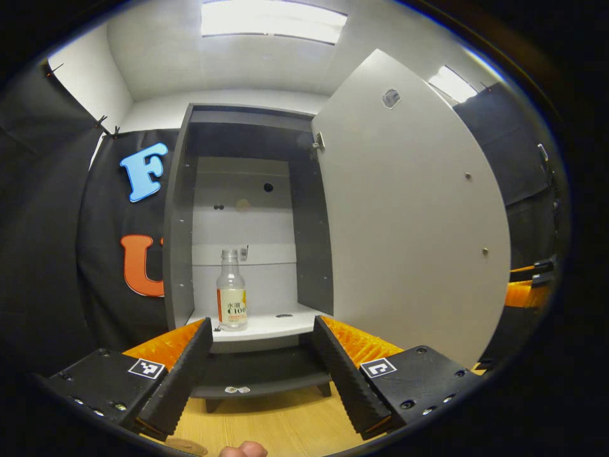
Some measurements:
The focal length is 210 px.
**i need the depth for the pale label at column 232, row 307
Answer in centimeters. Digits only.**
35.0

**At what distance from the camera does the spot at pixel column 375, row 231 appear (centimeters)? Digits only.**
33.1

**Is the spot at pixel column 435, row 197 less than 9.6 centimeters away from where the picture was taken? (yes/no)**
No.

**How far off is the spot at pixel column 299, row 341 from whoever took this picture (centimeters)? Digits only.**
59.0

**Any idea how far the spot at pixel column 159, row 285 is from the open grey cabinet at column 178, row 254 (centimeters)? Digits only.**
44.7

